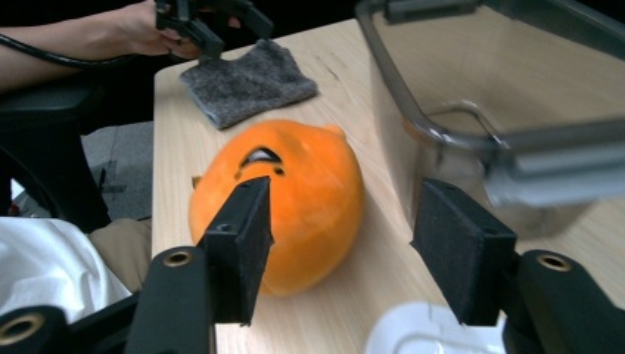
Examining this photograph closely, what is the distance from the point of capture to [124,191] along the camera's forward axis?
1.329 metres

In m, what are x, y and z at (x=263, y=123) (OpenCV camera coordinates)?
(-0.036, -0.039, 0.233)

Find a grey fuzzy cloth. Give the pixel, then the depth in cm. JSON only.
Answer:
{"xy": [245, 81], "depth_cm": 41.4}

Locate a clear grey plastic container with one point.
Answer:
(459, 133)

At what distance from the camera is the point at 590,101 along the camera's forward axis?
24.0cm

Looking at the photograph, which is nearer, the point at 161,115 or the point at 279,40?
the point at 161,115

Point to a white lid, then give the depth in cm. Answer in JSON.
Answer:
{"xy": [419, 332], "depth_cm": 20.4}

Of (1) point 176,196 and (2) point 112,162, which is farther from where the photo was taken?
(2) point 112,162

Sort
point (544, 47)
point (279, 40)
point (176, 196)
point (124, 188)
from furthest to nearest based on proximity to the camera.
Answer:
point (124, 188) → point (279, 40) → point (176, 196) → point (544, 47)

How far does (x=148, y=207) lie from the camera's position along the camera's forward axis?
124.7cm

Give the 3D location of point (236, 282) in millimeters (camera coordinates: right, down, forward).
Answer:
(-17, 24, 72)

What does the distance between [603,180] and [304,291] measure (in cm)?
19.3

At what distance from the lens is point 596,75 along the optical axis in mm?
232

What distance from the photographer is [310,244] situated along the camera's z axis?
18.1 cm

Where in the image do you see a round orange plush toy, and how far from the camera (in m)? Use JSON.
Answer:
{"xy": [310, 183], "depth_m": 0.188}

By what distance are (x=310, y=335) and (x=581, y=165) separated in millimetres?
190

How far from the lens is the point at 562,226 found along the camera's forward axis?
0.790ft

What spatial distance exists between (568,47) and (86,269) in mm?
490

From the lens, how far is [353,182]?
209 millimetres

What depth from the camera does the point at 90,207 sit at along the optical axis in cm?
53.5

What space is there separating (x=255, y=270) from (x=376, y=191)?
23.8cm
